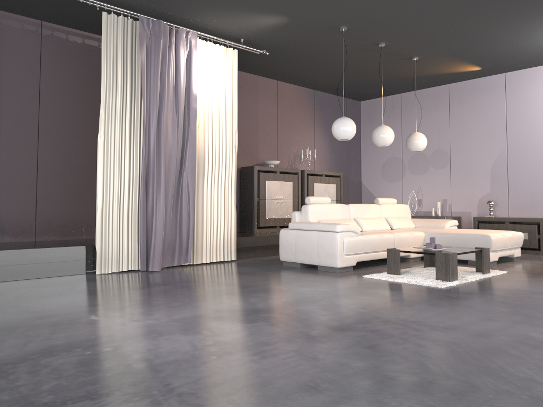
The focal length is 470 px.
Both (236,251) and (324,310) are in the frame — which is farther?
(236,251)

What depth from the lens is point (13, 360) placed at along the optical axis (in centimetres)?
221

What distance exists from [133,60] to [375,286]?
360cm

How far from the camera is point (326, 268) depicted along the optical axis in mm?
5248

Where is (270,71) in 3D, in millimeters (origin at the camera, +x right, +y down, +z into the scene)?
(-22, -1835, 7939)

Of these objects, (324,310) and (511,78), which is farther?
(511,78)

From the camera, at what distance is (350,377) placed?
2004 millimetres

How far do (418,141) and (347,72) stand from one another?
1856mm

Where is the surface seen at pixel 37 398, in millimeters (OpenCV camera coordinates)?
(-881, 824, 1771)

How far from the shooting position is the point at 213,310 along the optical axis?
3285 mm

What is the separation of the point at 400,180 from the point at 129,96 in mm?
5927

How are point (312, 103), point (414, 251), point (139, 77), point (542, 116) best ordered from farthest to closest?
point (312, 103), point (542, 116), point (139, 77), point (414, 251)

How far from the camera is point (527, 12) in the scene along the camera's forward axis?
5.49 meters

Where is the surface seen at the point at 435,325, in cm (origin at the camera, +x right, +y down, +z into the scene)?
(100, 89, 288)

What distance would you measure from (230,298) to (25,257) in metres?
2.30

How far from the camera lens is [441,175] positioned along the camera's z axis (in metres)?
8.74

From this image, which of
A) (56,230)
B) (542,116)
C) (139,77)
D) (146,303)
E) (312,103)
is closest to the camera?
(146,303)

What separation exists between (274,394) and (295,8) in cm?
456

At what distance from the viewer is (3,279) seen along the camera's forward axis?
450 cm

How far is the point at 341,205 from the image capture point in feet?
20.5

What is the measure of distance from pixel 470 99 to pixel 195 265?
578 cm

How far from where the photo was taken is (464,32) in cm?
613

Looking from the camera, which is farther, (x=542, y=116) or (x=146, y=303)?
(x=542, y=116)
